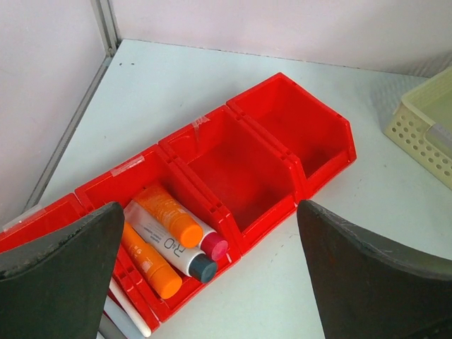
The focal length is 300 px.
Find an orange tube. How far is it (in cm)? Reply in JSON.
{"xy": [157, 201], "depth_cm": 38.4}
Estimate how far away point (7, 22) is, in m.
0.40
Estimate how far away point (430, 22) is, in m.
0.56
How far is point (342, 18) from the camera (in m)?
0.57
